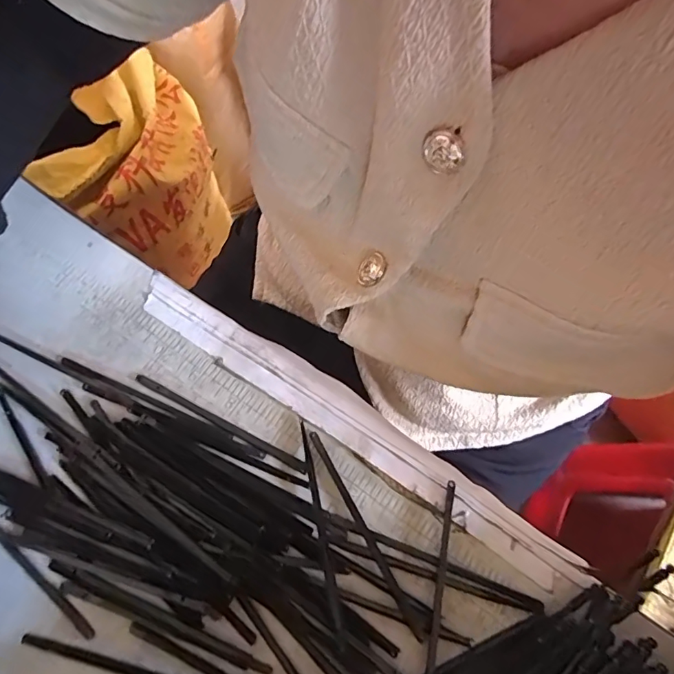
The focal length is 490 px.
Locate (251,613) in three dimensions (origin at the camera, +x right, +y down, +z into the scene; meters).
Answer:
(-0.037, 0.121, 0.218)

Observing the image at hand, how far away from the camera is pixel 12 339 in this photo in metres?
0.26

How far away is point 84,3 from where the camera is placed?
233 millimetres

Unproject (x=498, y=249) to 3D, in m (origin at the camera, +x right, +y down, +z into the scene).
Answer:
(0.068, -0.037, 0.203)

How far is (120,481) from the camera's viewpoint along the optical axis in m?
0.23

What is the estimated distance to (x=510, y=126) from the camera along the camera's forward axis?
176mm

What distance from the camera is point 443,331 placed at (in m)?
0.24

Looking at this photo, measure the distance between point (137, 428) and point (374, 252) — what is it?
14.6 cm

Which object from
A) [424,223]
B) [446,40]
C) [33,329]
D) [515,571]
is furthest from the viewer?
[33,329]

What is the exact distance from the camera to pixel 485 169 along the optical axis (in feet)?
0.62

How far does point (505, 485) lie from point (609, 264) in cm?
25.4

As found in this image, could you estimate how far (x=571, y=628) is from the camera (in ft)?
0.69

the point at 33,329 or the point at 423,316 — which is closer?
the point at 423,316

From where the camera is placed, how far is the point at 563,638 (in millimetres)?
211

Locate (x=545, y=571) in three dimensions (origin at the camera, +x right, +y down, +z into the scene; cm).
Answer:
(9.5, 10.6, 22.4)

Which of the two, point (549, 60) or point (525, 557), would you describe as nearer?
point (549, 60)

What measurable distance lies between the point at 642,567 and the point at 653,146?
420mm

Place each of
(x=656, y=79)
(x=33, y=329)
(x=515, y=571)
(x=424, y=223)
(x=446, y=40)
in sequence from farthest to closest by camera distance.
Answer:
(x=33, y=329) → (x=515, y=571) → (x=424, y=223) → (x=446, y=40) → (x=656, y=79)

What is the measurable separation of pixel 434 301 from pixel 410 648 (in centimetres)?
15.3

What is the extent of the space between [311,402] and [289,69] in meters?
0.15

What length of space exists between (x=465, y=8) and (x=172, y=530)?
0.783 feet

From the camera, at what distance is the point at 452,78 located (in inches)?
6.67

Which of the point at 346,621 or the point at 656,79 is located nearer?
the point at 656,79
